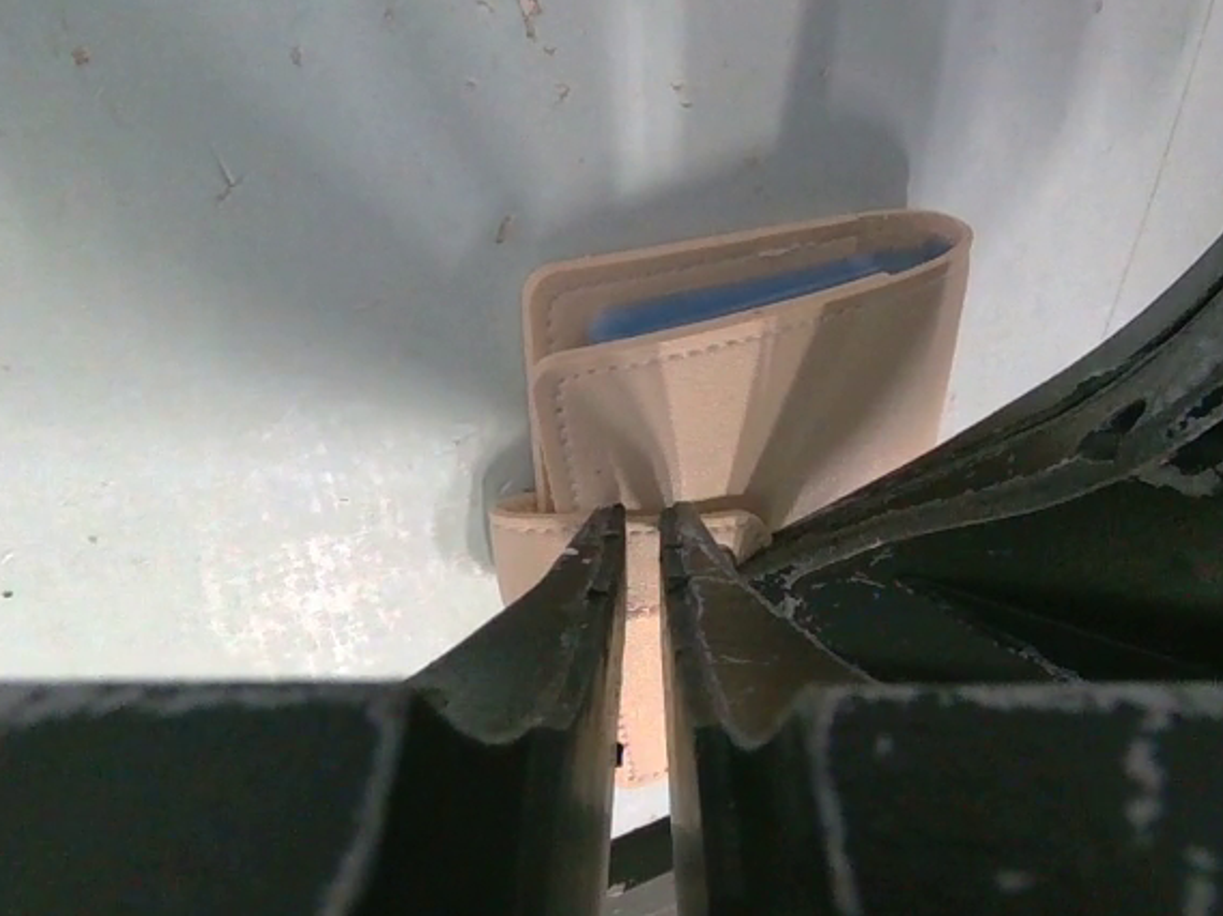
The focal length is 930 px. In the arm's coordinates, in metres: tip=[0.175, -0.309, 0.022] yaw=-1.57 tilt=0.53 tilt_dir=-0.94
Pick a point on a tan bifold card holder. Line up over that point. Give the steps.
Tan bifold card holder: at (751, 409)
Where the gripper would land: (598, 475)
Gap right in the picture: about 0.020 m
Gap up in the picture: about 0.018 m
Picture right, in the arm's axes = (cos(yaw), sin(yaw)) = (cos(-1.57), sin(-1.57)) = (0.001, -1.000)
Picture up, in the arm's axes = (-sin(yaw), cos(yaw)) = (1.000, 0.001)
Move = gap right * picture right + gap up * picture up = 0.020 * (0.001, -1.000) + 0.018 * (1.000, 0.001) = (0.018, -0.020) m
Target = tip + move = (0.175, -0.309) + (0.018, -0.020) = (0.193, -0.329) m
Length of the move = sqrt(0.018^2 + (-0.020)^2) = 0.027 m
Lined up before the move (within 0.02 m)? 0.027 >= 0.02, so no
